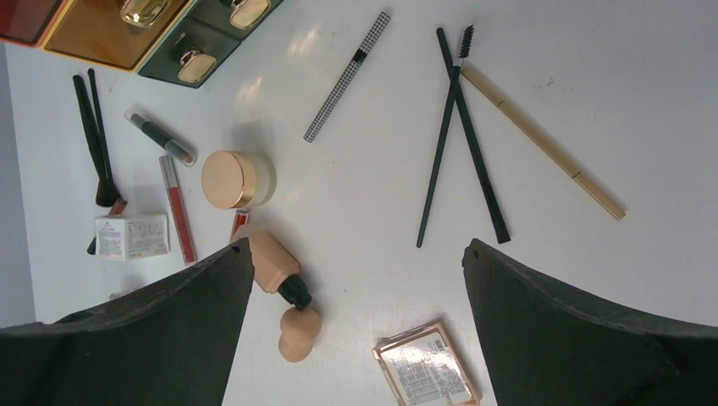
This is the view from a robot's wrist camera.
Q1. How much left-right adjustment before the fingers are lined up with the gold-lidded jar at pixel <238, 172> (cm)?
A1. Just about 11.0 centimeters to the left.

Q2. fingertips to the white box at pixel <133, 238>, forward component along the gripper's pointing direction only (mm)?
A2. It's 143 millimeters.

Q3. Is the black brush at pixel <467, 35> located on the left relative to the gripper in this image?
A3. No

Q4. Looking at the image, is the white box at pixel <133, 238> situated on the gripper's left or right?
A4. Left, I think.

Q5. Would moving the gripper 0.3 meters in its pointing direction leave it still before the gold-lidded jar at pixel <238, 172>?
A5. No

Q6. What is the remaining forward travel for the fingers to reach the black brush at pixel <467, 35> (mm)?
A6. The black brush at pixel <467, 35>: 179 millimeters.

